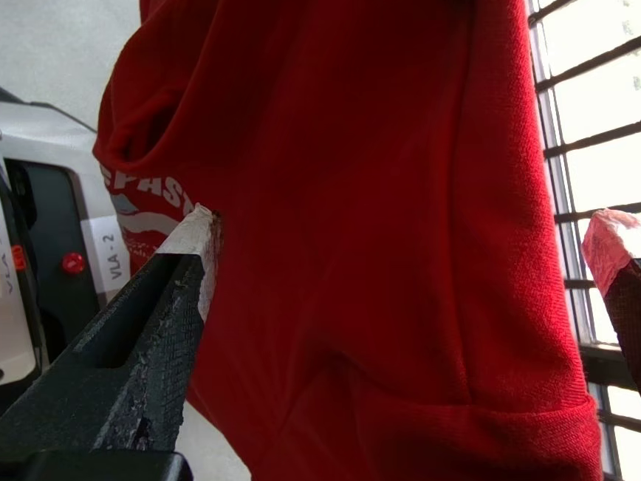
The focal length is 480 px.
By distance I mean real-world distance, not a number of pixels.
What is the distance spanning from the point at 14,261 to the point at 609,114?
870 millimetres

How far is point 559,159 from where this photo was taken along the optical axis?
34.58 inches

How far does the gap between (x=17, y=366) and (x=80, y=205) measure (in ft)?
1.032

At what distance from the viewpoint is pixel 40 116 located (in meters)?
0.684

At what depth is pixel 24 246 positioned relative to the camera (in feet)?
1.445

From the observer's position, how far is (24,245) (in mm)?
441

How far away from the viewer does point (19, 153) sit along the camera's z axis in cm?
65.8

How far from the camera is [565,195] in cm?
86.7

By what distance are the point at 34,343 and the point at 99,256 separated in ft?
0.833

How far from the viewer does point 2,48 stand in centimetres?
85.3

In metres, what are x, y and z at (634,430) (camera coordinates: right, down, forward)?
(0.537, 0.326, 0.764)

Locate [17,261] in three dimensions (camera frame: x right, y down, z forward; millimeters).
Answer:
(-253, 17, 428)

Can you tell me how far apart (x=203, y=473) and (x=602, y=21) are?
1.060 meters

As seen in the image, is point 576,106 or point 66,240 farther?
point 576,106

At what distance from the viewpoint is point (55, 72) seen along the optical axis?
2.889 ft

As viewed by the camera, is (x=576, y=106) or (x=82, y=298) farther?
(x=576, y=106)
